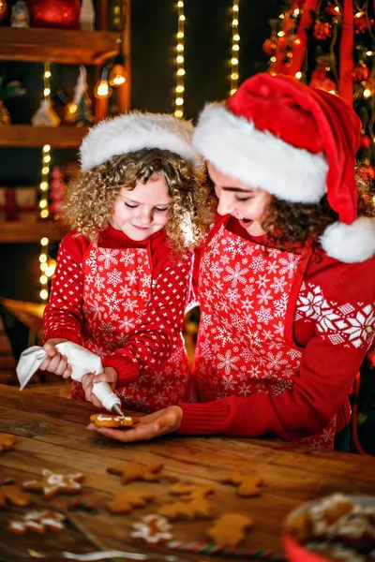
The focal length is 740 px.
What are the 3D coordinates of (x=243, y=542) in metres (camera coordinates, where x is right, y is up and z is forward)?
(0.09, -0.43, 1.20)

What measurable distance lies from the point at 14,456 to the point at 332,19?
108 inches

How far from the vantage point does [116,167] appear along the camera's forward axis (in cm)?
205

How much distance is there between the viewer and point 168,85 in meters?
4.21

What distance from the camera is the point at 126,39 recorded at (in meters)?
3.83

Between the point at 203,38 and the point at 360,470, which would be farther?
the point at 203,38

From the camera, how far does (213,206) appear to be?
207 cm

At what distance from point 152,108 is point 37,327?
1452 mm

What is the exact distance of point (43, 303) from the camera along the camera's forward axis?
14.0 ft

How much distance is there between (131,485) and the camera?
1415mm

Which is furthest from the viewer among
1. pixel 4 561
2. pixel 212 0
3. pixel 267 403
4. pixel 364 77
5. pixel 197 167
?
pixel 212 0

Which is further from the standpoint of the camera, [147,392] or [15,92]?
[15,92]

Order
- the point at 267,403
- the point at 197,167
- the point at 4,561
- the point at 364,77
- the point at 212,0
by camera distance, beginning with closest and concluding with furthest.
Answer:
1. the point at 4,561
2. the point at 267,403
3. the point at 197,167
4. the point at 364,77
5. the point at 212,0

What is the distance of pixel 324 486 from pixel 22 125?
2.86m

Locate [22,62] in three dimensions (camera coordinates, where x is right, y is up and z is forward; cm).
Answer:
(-91, 121, 406)

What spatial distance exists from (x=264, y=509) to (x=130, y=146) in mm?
1115

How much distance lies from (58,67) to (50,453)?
3.00 meters

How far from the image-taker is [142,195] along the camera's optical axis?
2.00 m

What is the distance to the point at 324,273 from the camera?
178 cm

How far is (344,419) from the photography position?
2.06m

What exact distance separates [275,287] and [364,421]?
2.01 m

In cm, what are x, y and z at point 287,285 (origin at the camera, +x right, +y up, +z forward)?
(25, -1, 184)

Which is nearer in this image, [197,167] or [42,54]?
[197,167]
